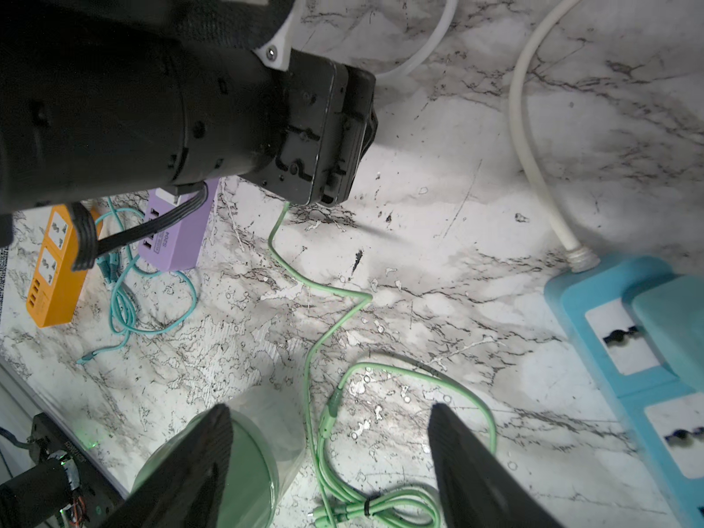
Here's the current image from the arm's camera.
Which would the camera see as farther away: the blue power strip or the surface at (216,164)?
the blue power strip
